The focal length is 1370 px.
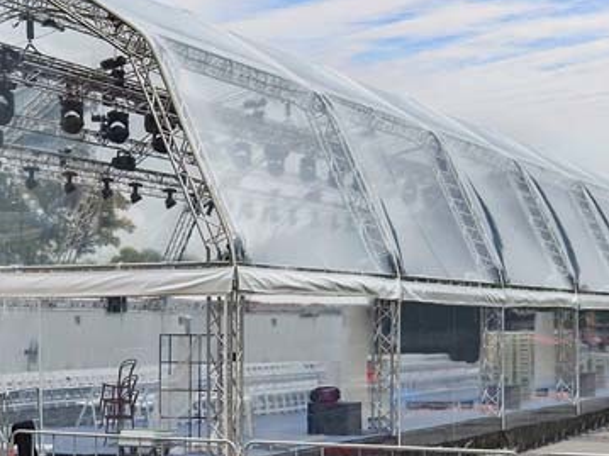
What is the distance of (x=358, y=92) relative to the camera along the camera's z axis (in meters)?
21.5

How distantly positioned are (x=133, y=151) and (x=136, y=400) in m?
3.13

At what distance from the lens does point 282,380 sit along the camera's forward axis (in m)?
16.2

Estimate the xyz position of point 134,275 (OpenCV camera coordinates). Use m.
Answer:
(-1.89, 0.53, 15.24)

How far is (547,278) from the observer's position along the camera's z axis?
23.6m

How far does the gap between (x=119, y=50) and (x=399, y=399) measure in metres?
5.78

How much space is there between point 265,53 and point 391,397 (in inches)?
227

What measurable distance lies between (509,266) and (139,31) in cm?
861

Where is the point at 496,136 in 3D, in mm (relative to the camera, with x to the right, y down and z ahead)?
(3980, -1903, 28401)

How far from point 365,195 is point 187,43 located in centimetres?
320

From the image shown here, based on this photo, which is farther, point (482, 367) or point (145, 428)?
point (482, 367)

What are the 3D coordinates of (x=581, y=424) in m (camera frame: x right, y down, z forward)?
(5.18, 3.69, 25.78)

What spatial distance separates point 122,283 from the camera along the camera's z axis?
15253mm

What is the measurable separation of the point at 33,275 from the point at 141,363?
228cm

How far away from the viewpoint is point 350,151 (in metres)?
18.3

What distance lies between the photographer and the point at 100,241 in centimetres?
1597

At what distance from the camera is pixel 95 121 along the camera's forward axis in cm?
1742

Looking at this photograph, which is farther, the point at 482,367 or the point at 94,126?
the point at 482,367

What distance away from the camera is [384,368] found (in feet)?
57.9

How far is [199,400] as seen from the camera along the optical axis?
666 inches
